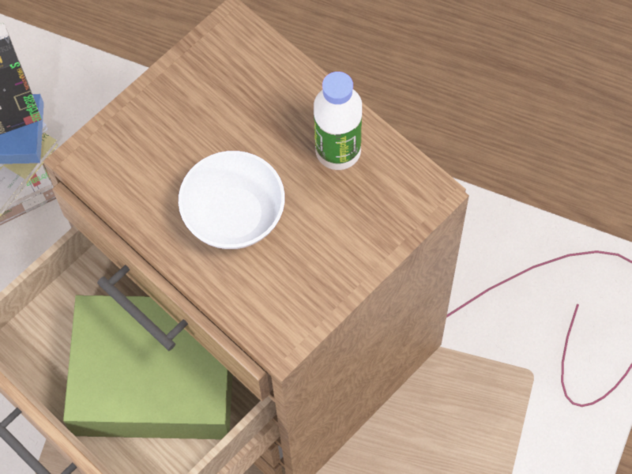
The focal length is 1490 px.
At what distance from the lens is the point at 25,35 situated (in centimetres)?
222.9

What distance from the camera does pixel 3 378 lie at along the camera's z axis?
1.62m

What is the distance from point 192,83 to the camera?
1636mm

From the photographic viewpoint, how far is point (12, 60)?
76.17 inches

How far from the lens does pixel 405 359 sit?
1908 mm

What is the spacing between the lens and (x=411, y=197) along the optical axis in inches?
62.10

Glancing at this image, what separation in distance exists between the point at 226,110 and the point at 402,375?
51.3cm

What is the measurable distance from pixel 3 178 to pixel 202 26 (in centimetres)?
55.4

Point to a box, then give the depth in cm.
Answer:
[141,377], 163.3 cm

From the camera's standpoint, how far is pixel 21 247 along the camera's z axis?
6.871 feet

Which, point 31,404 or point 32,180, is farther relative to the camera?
point 32,180

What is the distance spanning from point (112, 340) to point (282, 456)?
0.32m

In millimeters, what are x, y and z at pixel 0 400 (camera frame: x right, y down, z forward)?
(-425, 221, 2007)

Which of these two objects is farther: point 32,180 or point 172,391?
point 32,180

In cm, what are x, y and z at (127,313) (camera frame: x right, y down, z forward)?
(-21.0, 8.5, 166.2)

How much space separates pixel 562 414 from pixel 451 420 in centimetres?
14.8

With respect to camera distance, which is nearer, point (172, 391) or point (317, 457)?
point (172, 391)

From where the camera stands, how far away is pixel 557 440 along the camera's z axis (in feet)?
6.47
